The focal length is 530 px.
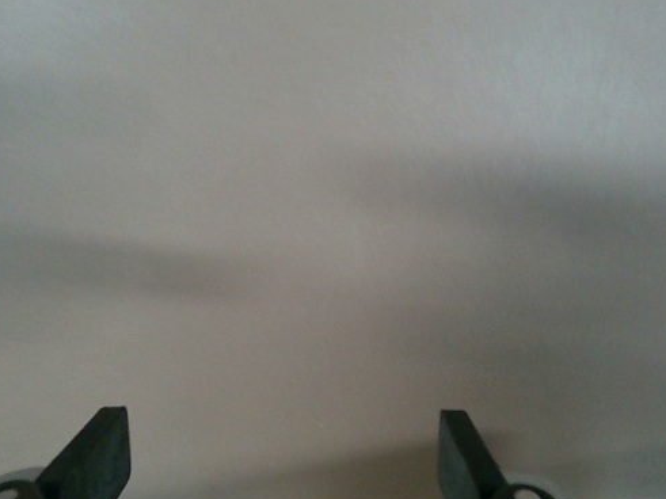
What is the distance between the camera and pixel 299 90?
0.282 metres

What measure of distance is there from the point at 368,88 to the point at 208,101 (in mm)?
87

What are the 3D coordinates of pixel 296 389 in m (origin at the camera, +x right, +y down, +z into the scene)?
(-0.023, 0.089, 0.335)

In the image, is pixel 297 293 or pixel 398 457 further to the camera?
pixel 398 457

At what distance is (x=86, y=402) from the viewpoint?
12.68 inches

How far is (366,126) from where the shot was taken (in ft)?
0.956

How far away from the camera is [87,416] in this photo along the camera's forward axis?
1.066 ft

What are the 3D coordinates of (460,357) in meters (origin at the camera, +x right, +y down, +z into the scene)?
(0.082, 0.069, 0.341)

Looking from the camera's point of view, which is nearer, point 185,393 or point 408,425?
point 185,393

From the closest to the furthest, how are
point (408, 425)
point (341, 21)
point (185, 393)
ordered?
1. point (341, 21)
2. point (185, 393)
3. point (408, 425)

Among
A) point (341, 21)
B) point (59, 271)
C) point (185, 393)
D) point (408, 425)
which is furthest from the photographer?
point (408, 425)

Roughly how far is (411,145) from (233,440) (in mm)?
217

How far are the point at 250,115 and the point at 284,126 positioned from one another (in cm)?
1.9

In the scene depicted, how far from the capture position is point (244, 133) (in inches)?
11.24

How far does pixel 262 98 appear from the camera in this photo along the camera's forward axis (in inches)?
11.06

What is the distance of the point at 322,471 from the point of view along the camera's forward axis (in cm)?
35.5

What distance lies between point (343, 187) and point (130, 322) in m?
0.149

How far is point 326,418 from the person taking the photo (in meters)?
0.344

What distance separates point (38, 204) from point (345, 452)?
244 millimetres

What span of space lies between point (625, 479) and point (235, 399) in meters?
0.287

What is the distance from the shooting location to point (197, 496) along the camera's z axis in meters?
0.351

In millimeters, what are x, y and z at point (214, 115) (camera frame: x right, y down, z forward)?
(-64, -72, 281)
